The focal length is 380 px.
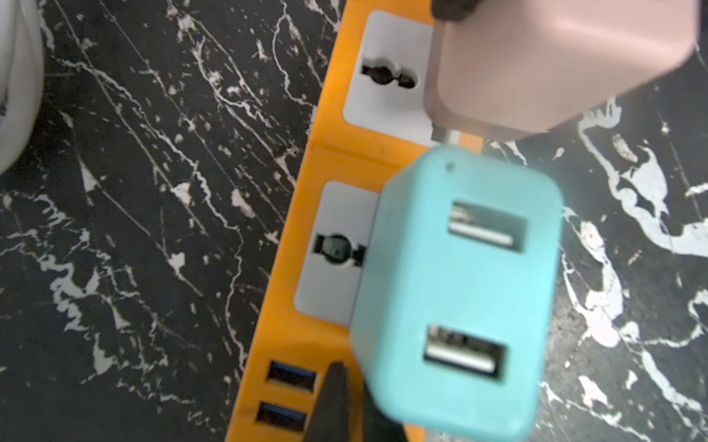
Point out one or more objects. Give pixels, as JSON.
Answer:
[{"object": "smooth teal plug", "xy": [457, 299]}]

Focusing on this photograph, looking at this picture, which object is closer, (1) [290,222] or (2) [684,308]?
(1) [290,222]

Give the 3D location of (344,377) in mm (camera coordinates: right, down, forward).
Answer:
(-2, 31, 87)

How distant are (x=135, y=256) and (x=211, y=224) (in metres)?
0.024

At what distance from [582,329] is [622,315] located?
0.014 m

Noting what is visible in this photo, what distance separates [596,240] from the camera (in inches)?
4.98

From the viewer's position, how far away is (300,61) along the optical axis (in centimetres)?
12.0

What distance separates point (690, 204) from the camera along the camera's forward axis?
0.129 metres

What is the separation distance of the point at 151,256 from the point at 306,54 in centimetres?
7.5

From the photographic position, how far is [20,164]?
116mm

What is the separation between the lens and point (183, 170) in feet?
0.388

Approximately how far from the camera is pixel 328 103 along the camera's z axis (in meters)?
0.093

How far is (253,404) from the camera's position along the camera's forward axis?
0.300 feet

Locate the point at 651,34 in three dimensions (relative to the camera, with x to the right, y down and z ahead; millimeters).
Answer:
(37, -22, 45)

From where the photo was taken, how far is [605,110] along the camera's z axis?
5.00 inches

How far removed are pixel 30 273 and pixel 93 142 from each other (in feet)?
0.130

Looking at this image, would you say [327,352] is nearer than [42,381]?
Yes
